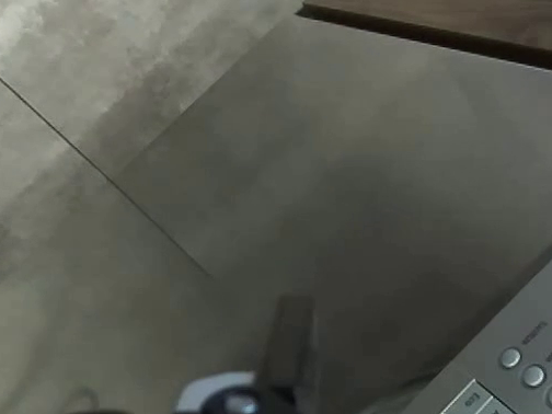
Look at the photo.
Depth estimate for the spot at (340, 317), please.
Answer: 49.3 centimetres from the camera.
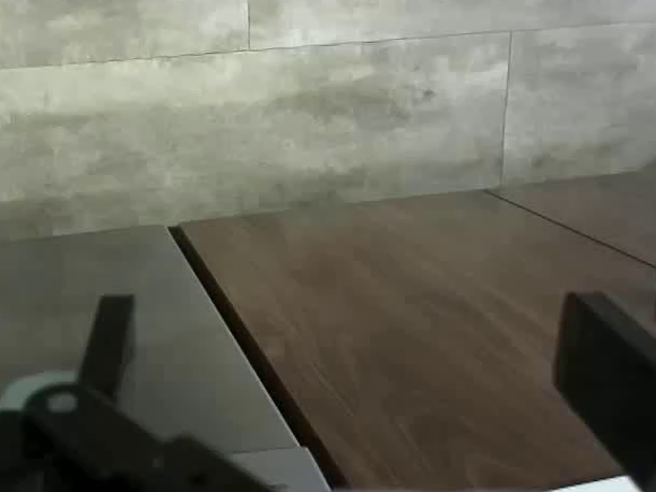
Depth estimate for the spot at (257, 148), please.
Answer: 123.2 centimetres from the camera.
